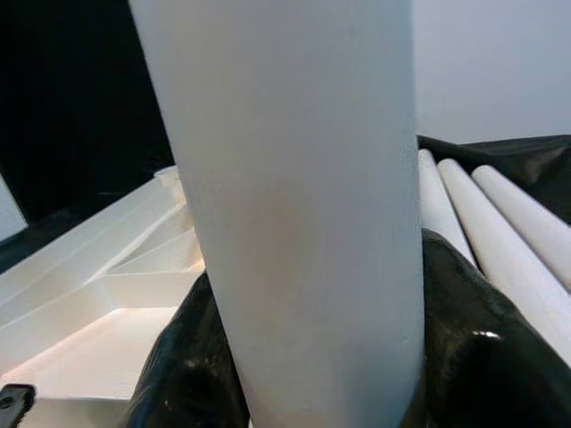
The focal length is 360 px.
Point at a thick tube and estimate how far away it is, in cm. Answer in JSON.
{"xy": [304, 280], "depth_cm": 5.3}
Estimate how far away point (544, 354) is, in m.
0.054
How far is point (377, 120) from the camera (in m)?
0.052
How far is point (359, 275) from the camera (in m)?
0.054
